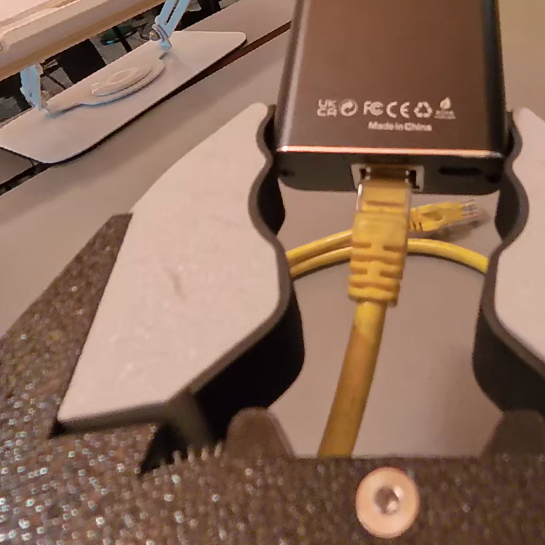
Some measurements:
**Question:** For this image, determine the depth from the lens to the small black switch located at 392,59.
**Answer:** 0.106 m.

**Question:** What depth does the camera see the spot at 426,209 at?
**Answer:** 0.233 m.

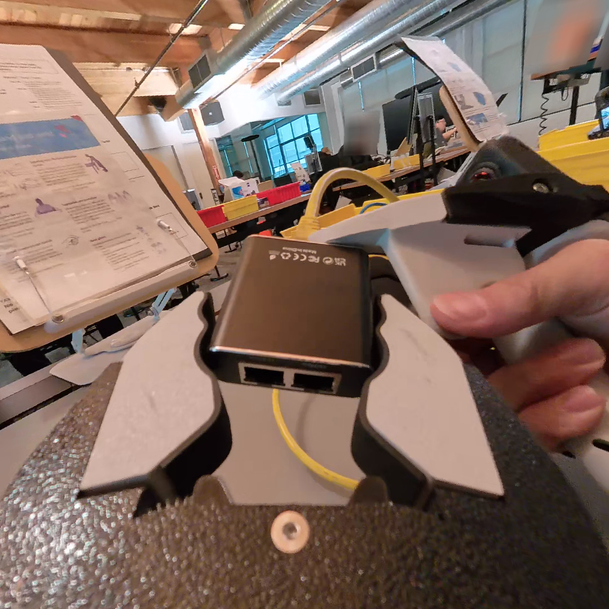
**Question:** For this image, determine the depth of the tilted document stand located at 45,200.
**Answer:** 0.406 m.

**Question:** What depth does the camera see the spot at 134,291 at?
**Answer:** 0.405 m.

